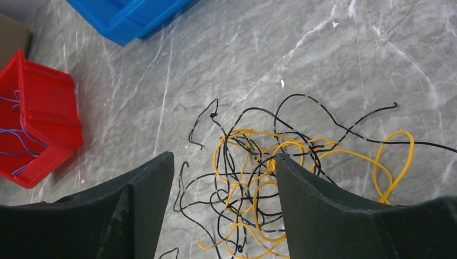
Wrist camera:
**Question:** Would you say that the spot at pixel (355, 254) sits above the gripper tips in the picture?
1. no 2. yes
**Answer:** 1

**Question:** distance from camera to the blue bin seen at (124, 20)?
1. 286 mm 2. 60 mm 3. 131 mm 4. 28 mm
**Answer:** 1

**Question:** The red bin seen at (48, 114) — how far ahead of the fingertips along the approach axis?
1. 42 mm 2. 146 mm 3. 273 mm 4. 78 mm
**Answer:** 2

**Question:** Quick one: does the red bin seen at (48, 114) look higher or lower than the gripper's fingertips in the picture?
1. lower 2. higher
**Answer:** 2

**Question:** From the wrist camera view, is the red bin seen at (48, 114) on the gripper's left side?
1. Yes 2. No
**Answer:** 1

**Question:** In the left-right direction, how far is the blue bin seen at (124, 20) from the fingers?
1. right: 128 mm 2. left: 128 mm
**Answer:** 2

